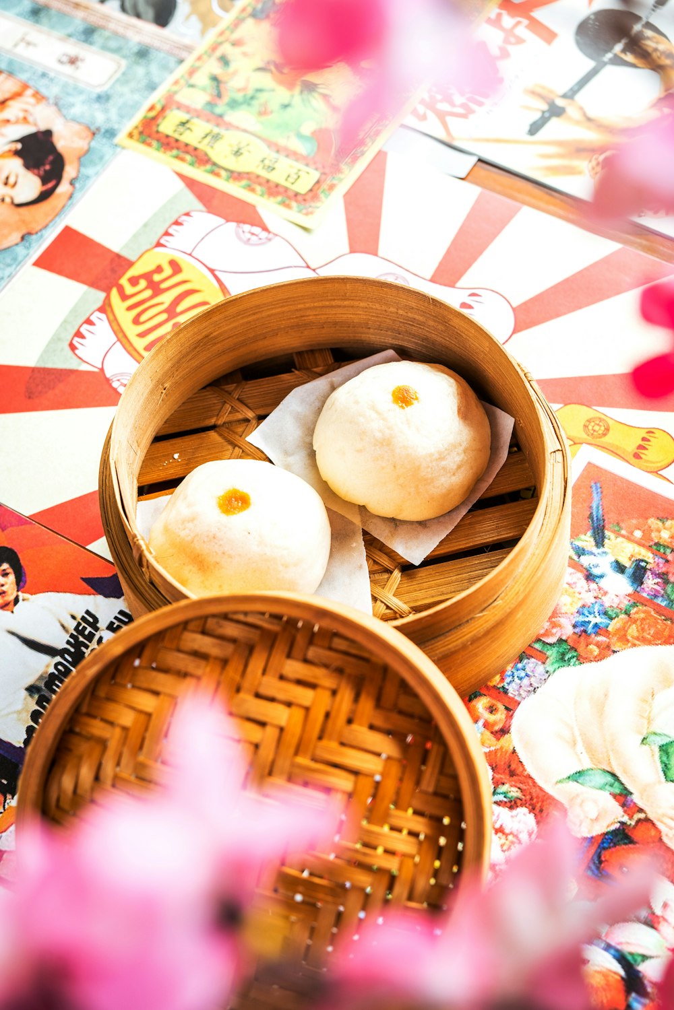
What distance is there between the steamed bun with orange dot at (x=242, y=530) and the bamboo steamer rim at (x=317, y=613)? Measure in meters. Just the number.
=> 0.09
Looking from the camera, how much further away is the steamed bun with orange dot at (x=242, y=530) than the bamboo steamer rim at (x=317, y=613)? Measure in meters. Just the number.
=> 0.08
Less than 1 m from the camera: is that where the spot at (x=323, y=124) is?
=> Yep.
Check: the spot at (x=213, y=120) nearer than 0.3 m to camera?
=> Nope.
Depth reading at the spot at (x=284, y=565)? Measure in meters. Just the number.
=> 0.44
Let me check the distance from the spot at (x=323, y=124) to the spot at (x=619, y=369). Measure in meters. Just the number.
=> 0.21
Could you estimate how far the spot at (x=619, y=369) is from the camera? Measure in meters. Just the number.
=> 0.54
